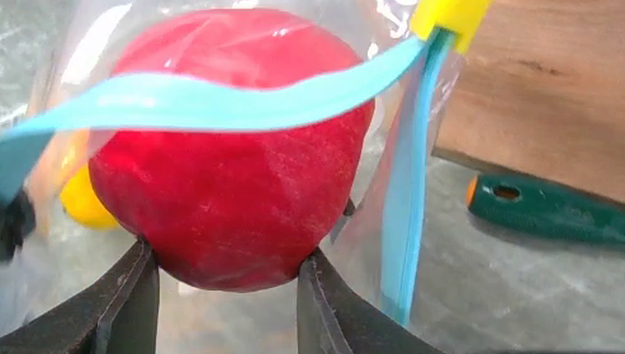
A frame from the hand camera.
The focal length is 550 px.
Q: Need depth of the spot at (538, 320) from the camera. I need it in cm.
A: 27.1 centimetres
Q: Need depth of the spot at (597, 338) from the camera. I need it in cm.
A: 26.3 centimetres
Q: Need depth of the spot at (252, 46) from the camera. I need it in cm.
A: 11.9 centimetres
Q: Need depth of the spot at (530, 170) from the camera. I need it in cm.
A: 28.5 centimetres
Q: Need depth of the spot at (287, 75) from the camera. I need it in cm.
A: 11.5 centimetres
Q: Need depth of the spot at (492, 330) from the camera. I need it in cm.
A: 27.3 centimetres
